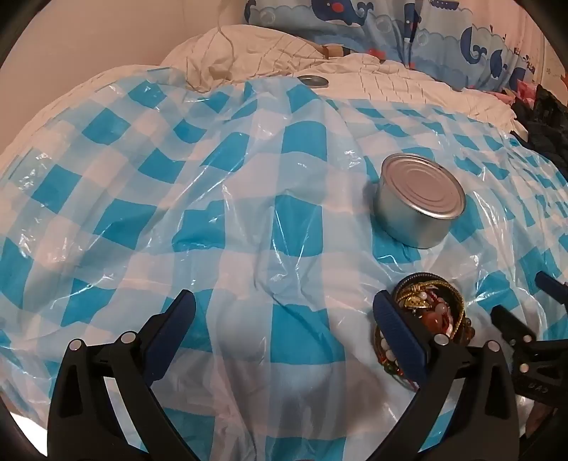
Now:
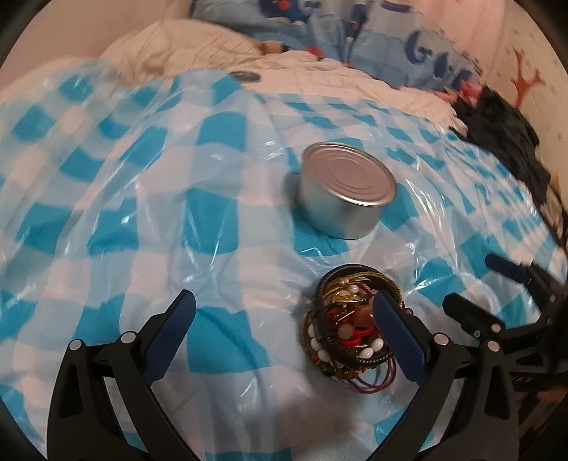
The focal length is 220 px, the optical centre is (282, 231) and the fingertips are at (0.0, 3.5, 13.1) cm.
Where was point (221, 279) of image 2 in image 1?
[305, 280]
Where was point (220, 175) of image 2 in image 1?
[306, 183]
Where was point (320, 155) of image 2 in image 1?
[397, 166]
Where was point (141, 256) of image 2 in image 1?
[228, 254]
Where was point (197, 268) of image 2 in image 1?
[284, 269]
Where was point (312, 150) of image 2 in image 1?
[390, 161]
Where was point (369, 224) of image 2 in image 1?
[439, 235]
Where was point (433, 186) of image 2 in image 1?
[497, 198]
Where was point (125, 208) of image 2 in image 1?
[212, 209]
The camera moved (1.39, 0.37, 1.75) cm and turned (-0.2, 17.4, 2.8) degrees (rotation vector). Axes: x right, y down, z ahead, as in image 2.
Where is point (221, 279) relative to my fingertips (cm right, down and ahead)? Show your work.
Same point in image 1: (305, 280)
Lens distortion: too large to triangulate
Estimated depth: about 16.6 cm
Right of the camera: about -4.8 cm
Down from the camera: about 3.8 cm
Offset = (right, down, depth) - fingertips = (-4.8, 3.8, 16.6) - (0.0, 3.5, 13.1) = (-4.8, 0.3, 3.5) cm
If I closed now, would that point be between the fingertips? no
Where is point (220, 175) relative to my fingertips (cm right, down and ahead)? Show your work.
Same point in image 1: (306, 183)
Lens distortion: too large to triangulate
Estimated depth: about 19.8 cm
Right of the camera: about -5.8 cm
Down from the camera: about -5.4 cm
Offset = (right, down, depth) - fingertips = (-5.8, -5.4, 19.8) - (0.0, 3.5, 13.1) = (-5.8, -8.9, 6.7) cm
If I closed now, would that point be between the fingertips? no
